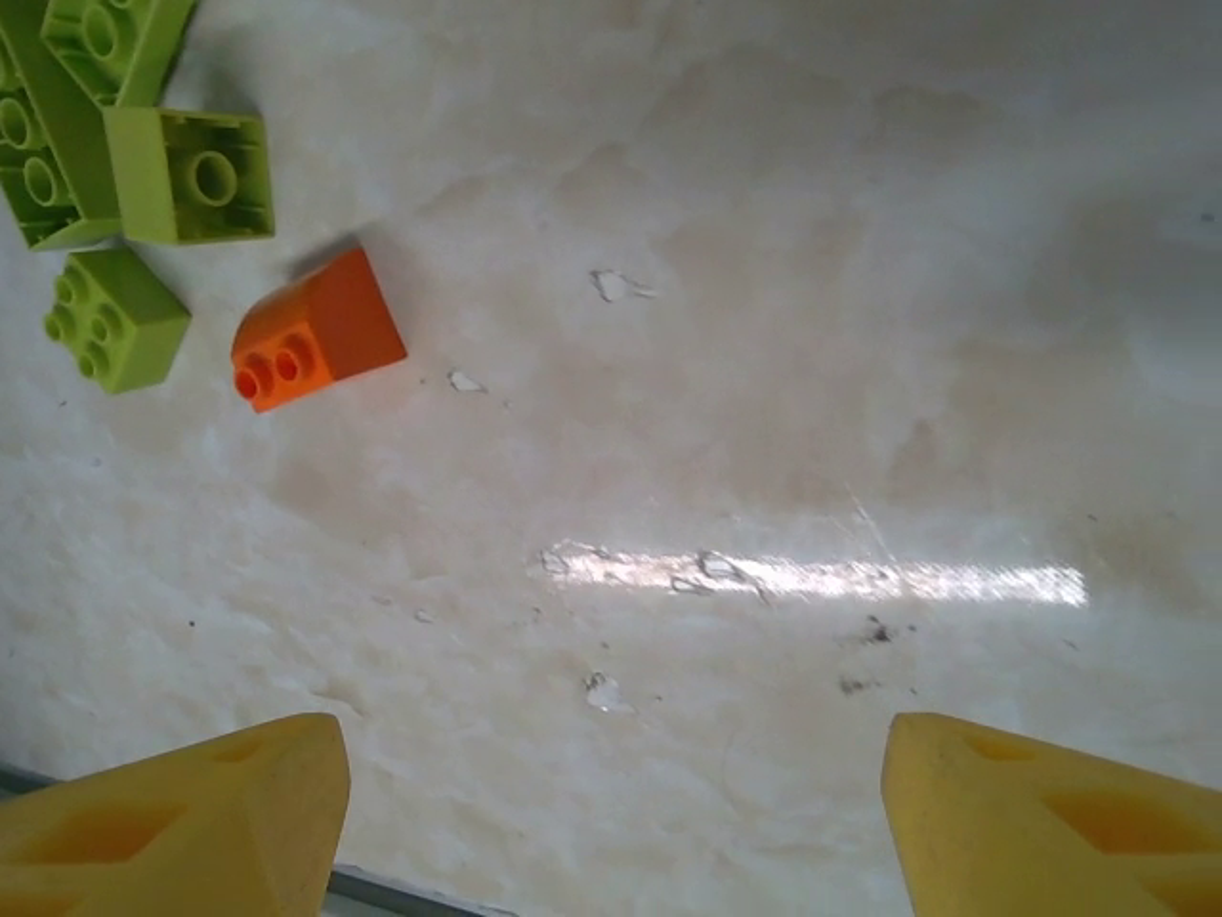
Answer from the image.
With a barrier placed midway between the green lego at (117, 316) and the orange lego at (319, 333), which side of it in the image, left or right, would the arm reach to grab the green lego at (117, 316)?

left

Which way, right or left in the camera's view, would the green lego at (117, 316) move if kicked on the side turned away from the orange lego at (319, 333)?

right

